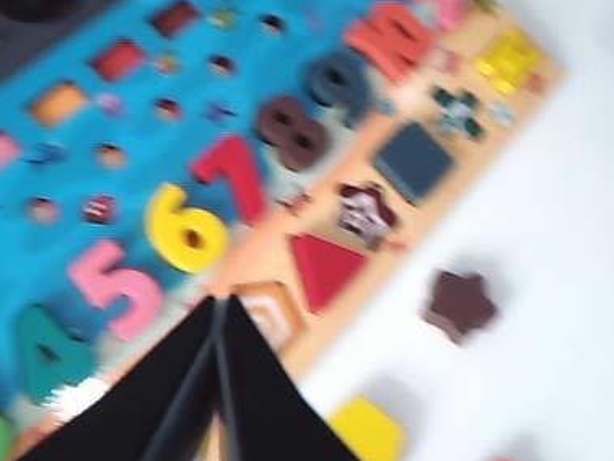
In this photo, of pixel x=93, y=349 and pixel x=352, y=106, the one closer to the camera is pixel x=93, y=349.
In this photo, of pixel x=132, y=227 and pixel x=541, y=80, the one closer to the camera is pixel x=132, y=227.
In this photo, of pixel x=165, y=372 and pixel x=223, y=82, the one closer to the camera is pixel x=165, y=372.
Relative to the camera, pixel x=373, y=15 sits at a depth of 39.2 centimetres.
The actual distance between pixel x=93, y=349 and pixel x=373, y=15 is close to 22.5 centimetres.
